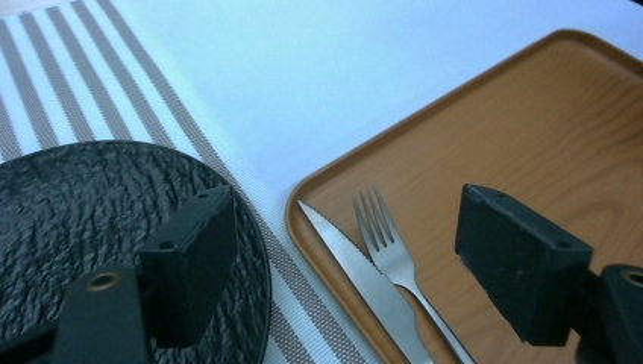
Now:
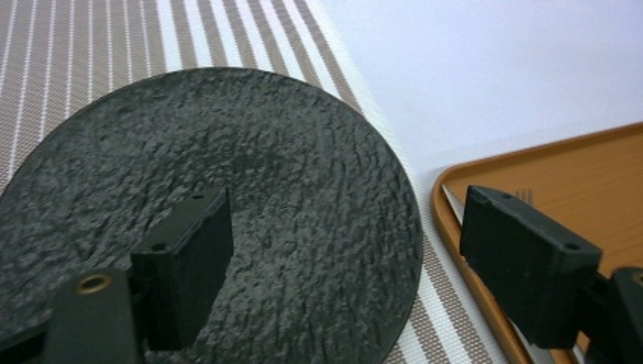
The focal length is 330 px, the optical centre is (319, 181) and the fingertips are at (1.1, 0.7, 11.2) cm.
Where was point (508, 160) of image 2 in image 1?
[360, 153]
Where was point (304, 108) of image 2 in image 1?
[137, 168]
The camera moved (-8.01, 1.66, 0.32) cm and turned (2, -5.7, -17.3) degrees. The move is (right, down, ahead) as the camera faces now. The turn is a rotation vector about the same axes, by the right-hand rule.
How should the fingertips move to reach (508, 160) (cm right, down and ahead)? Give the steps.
Same point in image 1: (360, 153)
Lens distortion: small
Corrected for the turn = (360, 153) rotated by (-2, 5.7, 17.3) degrees = (398, 183)
Disparity in x = 398 - 508 = -110 px
Pixels from centre = 398 - 319 = 79 px
Depth = (focal length · move right - pixels from centre · move ahead) / disparity = (330 · (-8.01) - 79 · 0.32) / (-110) = (-2643.3 - 25.28) / (-110) = -2668.58 / (-110) = 24.3 cm
Right of the camera ≈ 14.1 cm
Down from the camera ≈ -1.6 cm
From the fingertips = (right, down, depth) - fingertips = (14.1, -1.6, 24.3) - (1.1, 0.7, 11.2) = (13.0, -2.3, 13.1) cm
Between the fingers? no
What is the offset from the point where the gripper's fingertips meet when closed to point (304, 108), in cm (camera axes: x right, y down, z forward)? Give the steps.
Same point in image 1: (137, 168)
Lens distortion: small
Corrected for the turn = (137, 168) rotated by (-2, 5.7, 17.3) degrees = (187, 134)
Disparity in x = 187 - 304 = -117 px
Pixels from centre = 187 - 319 = -132 px
Depth = (focal length · move right - pixels from centre · move ahead) / disparity = (330 · (-8.01) - (-132) · 0.32) / (-117) = (-2643.3 - (-42.24)) / (-117) = -2601.06 / (-117) = 22.2 cm
Right of the camera = (x - centre x) · depth / focal length = (304 - 319) · 22.2 / 330 = -1.0 cm
Down from the camera = (y - centre y) · depth / focal length = (108 - 181) · 22.2 / 330 = -4.9 cm
From the fingertips = (right, down, depth) - fingertips = (-1.0, -4.9, 22.2) - (1.1, 0.7, 11.2) = (-2.1, -5.6, 11.0) cm
Between the fingers? no
